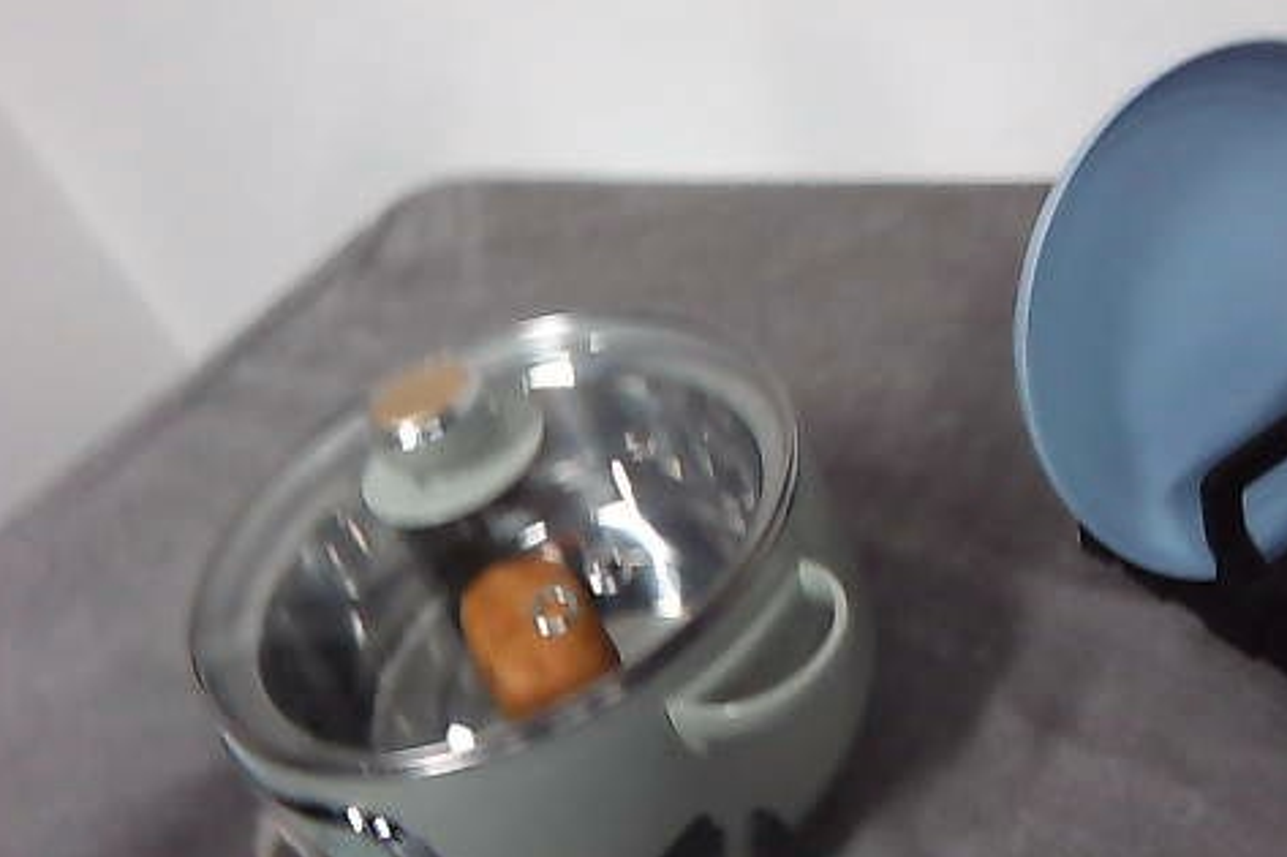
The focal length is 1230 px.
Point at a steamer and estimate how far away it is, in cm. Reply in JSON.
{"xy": [542, 646], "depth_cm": 46.7}
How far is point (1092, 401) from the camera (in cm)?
46.7
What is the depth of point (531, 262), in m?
0.920
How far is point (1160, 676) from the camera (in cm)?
48.8
